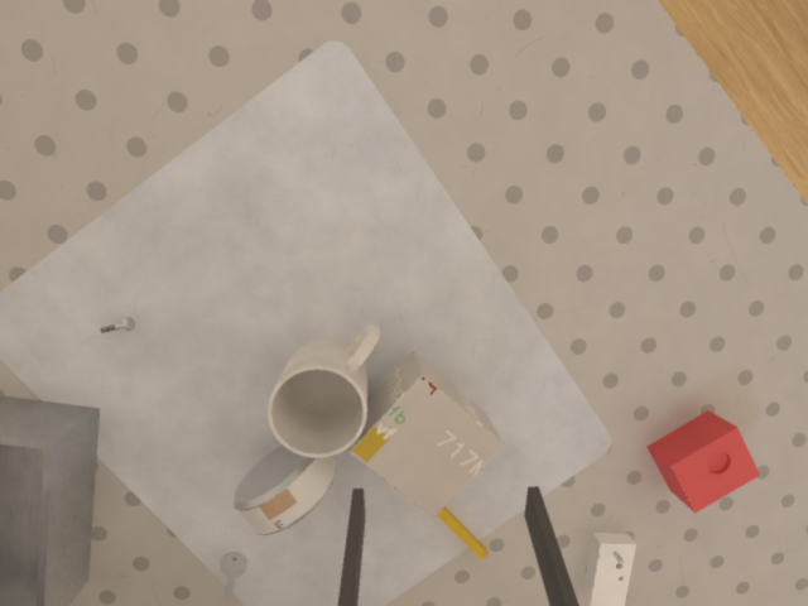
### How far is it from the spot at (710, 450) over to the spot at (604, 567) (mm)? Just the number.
161

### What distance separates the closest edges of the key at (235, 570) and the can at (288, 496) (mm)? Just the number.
78

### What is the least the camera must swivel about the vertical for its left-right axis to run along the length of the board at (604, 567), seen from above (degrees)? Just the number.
86

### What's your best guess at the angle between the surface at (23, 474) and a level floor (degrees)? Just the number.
0

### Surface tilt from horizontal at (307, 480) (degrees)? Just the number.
44

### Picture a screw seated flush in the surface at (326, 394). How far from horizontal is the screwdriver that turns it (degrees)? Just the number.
90

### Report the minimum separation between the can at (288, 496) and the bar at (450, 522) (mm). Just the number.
118

